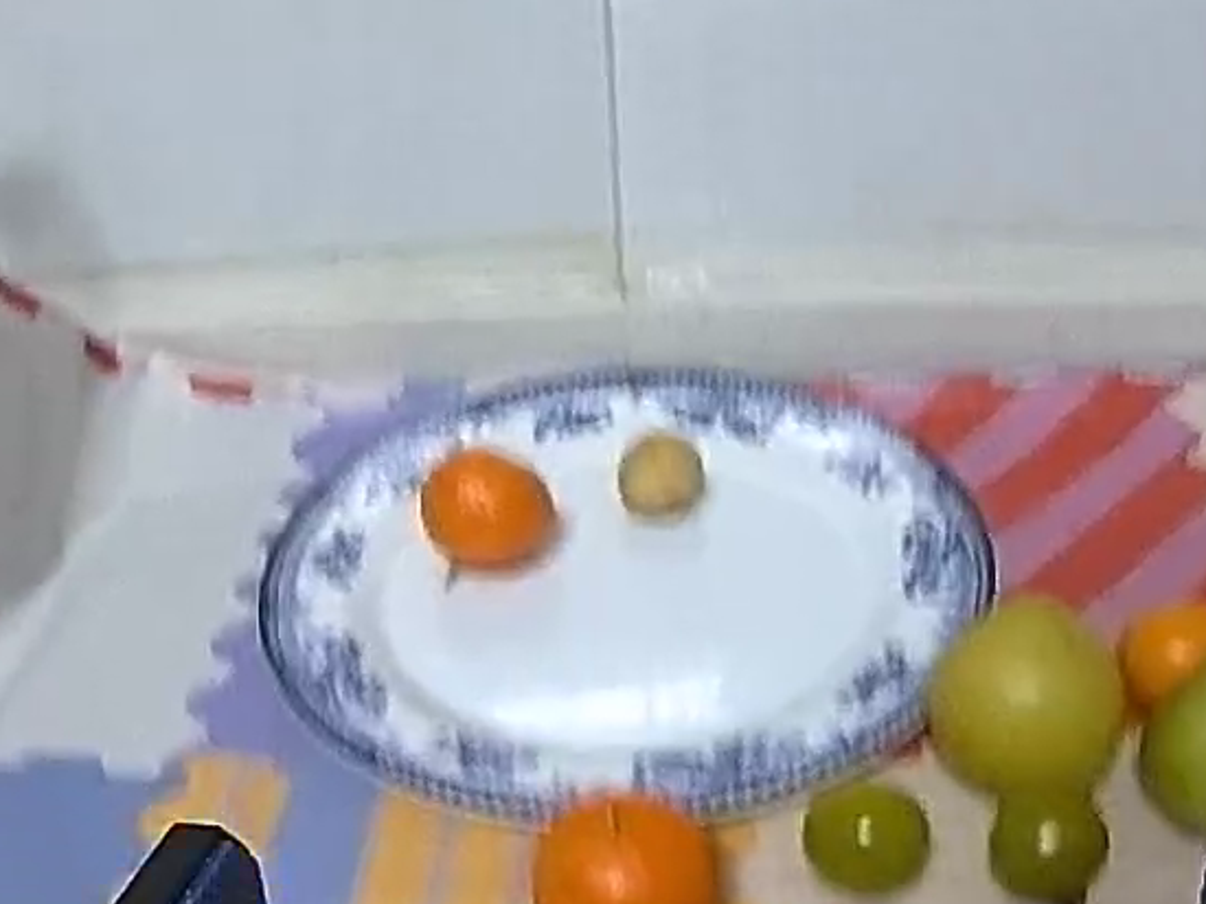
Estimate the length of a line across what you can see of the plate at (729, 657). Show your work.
True span ≈ 21.3 cm
Opposite edges: (261, 600), (989, 592)
Span in the image = √((989 - 261)² + (600 - 592)²) = 728 px
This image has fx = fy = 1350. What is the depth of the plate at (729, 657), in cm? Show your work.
Distance = focal length · true span / span in the image = 1350 · 21.3 / 728 = 39.5 cm
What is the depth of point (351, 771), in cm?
33.9
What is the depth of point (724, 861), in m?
0.312
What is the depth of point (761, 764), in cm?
32.5
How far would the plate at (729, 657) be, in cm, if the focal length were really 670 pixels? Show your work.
Distance = focal length · true span / span in the image = 670 · 21.3 / 728 = 19.6 cm
